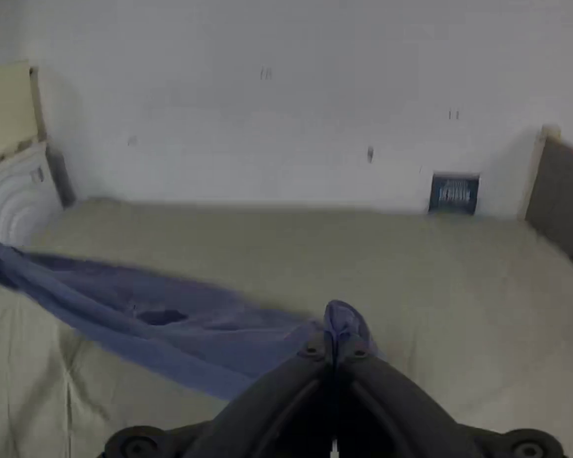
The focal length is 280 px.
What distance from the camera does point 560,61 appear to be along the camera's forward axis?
1.629 feet

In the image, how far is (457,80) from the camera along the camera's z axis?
67.0cm

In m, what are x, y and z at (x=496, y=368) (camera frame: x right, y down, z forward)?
(0.336, 0.243, 0.342)

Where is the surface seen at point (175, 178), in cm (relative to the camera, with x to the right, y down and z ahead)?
(-46.4, -19.9, 111.0)

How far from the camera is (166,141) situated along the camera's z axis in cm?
103.8

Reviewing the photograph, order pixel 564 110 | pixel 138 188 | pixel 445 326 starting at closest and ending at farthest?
1. pixel 445 326
2. pixel 564 110
3. pixel 138 188

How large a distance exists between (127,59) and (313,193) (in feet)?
3.08

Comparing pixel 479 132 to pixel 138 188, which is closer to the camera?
pixel 479 132

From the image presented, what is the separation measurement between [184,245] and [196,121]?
457 millimetres

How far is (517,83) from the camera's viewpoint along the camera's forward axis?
0.60 meters

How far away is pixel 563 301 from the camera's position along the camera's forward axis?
38.3 cm

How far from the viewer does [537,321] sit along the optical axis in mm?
380

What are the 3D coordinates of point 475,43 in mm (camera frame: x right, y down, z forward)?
(548, -568, 591)

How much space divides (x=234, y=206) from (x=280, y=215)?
0.694 ft

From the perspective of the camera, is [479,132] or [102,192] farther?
[102,192]

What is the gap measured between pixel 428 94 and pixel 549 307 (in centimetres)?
69.0

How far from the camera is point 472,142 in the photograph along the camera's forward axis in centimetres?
75.3

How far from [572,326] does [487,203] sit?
61.4 centimetres

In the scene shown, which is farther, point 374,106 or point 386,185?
point 386,185

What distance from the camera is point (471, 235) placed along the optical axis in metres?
0.70

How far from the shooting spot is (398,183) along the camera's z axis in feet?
2.95

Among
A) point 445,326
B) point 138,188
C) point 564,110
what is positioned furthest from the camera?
point 138,188

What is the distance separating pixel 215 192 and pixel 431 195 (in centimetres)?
80.9
